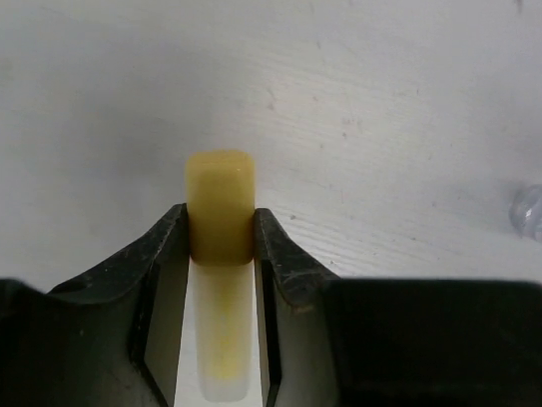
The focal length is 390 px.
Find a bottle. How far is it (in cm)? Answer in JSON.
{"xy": [536, 213], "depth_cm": 20.0}
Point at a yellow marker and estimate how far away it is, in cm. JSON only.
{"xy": [221, 183], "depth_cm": 12.8}
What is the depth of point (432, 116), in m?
0.202
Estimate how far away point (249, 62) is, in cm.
19.5
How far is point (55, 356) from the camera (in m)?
0.046
